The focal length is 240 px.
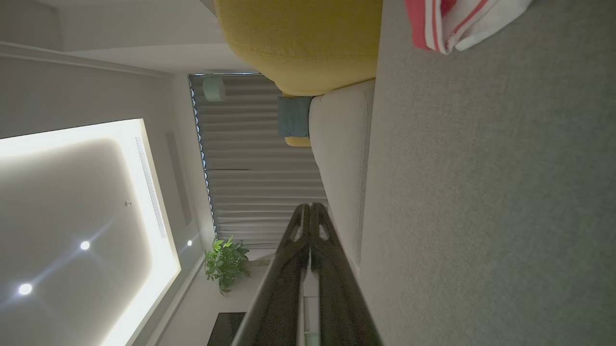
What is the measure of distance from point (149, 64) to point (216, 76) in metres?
0.87

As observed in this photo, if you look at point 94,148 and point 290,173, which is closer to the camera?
point 94,148

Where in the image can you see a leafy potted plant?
(226,262)

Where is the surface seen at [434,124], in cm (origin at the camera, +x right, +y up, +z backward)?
(10.5, 5.7, -19.7)

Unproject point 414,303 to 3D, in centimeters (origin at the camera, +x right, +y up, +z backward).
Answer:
(10.7, -11.3, -23.7)

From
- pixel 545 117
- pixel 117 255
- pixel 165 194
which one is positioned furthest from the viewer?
pixel 165 194

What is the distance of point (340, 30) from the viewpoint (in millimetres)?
453

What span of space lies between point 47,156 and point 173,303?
236.0 cm

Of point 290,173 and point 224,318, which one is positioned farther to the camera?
point 290,173

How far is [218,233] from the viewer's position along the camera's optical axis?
4.32 m

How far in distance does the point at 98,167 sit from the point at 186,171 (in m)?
1.57

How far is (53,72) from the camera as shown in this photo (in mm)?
1700

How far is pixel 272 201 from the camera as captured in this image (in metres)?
4.11

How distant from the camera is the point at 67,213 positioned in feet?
6.37

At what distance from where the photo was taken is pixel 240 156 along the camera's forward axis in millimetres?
3819

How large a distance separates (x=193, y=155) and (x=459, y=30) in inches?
161.37

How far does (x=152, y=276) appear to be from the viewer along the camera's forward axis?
3098 mm

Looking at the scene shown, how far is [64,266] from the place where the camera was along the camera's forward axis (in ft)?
6.27
